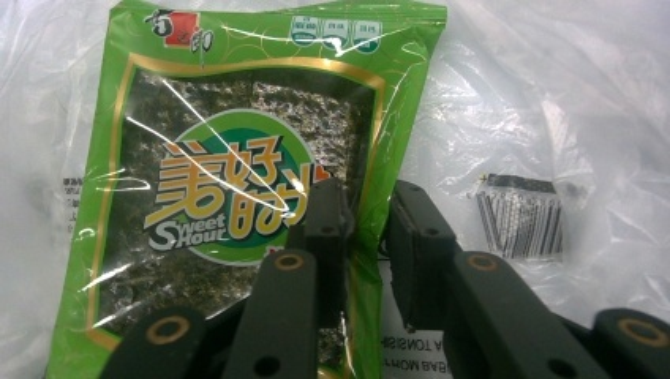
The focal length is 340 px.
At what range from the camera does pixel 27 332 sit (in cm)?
12.6

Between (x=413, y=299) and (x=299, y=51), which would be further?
(x=299, y=51)

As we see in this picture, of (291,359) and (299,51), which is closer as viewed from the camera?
(291,359)

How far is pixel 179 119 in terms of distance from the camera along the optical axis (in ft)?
0.373

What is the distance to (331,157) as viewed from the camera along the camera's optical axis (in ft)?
0.365

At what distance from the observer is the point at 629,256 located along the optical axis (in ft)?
0.343

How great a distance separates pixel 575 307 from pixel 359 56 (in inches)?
4.08

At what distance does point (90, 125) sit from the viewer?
0.136 meters

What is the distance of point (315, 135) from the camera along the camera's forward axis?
4.41 inches

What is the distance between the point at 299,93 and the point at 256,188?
3.4 centimetres

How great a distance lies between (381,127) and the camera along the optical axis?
0.357 feet

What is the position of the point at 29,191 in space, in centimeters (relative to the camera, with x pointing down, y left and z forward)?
(0.1, 12.1, 13.5)

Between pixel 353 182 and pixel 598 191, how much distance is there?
0.261 ft

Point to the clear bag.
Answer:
(555, 103)

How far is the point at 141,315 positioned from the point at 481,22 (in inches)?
6.08

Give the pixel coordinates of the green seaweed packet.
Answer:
(239,180)

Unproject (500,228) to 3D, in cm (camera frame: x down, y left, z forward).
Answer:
(1.3, -5.5, 11.4)

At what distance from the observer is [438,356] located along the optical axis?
0.350 ft

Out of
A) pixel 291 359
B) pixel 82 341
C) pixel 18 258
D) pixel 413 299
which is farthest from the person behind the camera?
pixel 18 258
